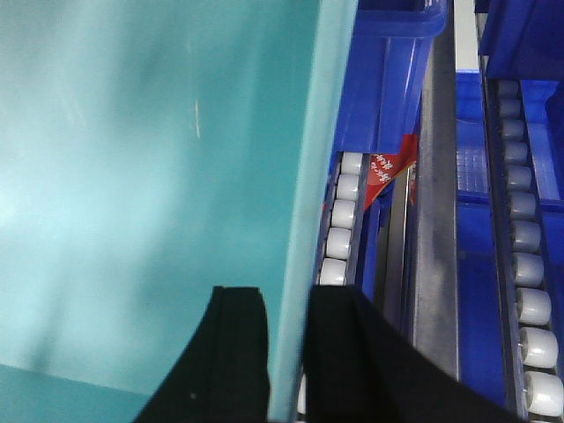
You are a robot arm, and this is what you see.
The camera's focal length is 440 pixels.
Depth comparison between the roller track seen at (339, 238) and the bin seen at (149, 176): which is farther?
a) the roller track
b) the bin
a)
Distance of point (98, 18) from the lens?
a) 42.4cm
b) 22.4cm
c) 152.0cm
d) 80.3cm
b)
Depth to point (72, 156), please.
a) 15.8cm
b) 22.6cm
b)
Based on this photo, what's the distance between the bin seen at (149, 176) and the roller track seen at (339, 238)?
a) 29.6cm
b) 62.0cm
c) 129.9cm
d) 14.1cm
a)
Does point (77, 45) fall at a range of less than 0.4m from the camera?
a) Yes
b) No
a)
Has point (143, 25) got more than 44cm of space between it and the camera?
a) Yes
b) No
b)
